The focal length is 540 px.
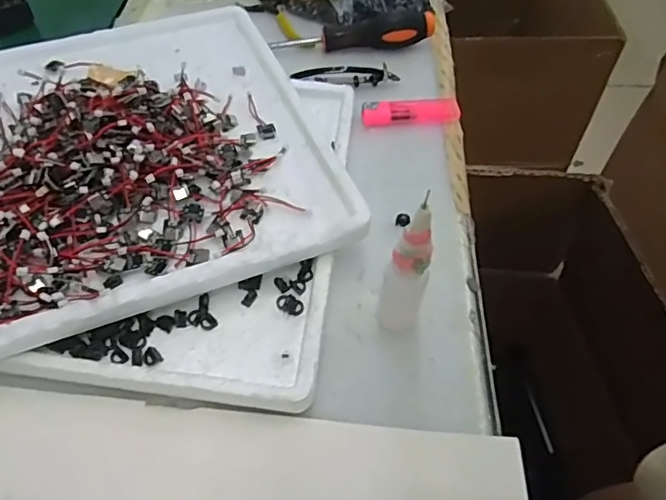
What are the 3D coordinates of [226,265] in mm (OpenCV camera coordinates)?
(-62, 9, 304)

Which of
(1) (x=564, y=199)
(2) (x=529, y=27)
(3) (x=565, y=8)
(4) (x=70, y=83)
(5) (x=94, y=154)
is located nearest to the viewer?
(5) (x=94, y=154)

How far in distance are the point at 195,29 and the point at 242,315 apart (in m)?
0.283

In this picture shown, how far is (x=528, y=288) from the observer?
0.681 metres

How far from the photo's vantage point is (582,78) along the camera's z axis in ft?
2.320

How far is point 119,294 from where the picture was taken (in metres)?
0.290

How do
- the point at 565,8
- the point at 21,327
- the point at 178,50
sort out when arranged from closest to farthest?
1. the point at 21,327
2. the point at 178,50
3. the point at 565,8

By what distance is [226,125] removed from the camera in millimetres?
378

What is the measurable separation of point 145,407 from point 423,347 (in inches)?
6.40

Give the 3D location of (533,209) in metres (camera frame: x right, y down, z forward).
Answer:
(0.209, -0.044, 0.580)

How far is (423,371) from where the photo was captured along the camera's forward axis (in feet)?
1.040

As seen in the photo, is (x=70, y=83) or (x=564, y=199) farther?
(x=564, y=199)

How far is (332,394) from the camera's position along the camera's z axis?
1.028 ft

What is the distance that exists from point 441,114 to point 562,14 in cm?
50.5

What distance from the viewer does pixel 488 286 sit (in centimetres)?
71.8

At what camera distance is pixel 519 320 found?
2.296 ft

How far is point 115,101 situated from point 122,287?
0.145m

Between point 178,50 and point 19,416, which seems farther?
point 178,50

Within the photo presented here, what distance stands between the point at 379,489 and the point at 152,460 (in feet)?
0.376

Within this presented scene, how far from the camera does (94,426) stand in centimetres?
28.3

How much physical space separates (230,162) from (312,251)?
90mm

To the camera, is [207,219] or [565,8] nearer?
[207,219]

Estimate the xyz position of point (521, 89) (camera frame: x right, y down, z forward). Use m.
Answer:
(0.254, -0.219, 0.739)
